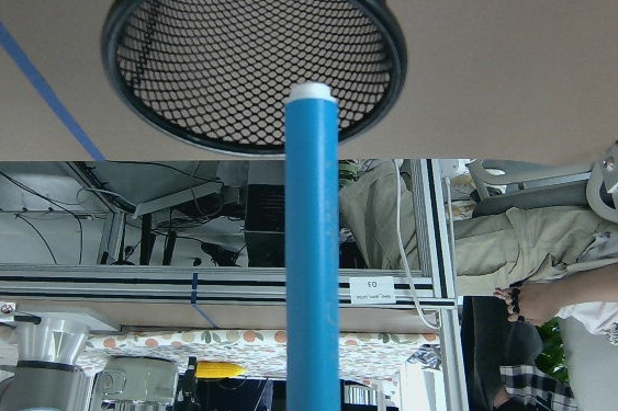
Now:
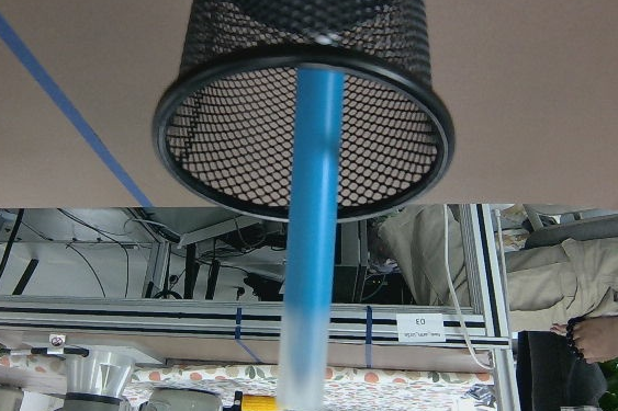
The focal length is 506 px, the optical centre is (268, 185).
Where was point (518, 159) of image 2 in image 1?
[465, 113]
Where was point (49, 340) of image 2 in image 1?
out of view
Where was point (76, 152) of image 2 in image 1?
[23, 100]
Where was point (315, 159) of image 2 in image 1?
moved
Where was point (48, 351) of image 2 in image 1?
out of view
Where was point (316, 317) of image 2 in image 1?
moved
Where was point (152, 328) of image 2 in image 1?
[106, 294]
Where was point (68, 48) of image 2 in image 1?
out of view
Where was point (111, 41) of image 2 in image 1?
out of view
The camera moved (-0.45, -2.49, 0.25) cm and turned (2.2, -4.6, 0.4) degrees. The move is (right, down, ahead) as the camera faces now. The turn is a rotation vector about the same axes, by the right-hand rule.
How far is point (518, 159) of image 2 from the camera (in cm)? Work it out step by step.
Match in image 1: (465, 113)
Lens distortion: small
Without the rotation = (465, 113) rotated by (-2.2, 4.6, -0.4) degrees = (512, 129)
Shift in y = 129 − 159 = -30 px
Pixels from centre = 129 − 185 = -56 px
Depth = (focal length × move down − pixels from centre × move ahead) ÷ shift = (506 × (-2.49) − (-56) × 0.25) ÷ (-30) = (-1259.94 − (-14)) ÷ (-30) = -1245.94 ÷ (-30) = 41.5 cm
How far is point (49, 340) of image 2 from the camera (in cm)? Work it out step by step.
Match in image 1: out of view, so can't triangulate
Estimated depth ≈ 88.8 cm
